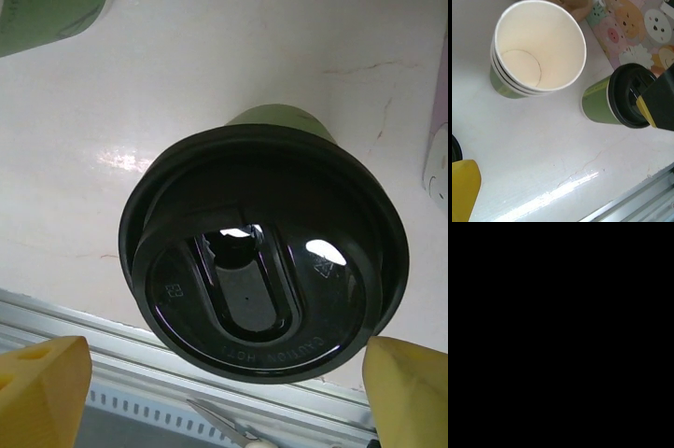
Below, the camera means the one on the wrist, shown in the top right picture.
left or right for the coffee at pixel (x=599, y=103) right
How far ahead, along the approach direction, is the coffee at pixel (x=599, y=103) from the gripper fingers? 196 millimeters
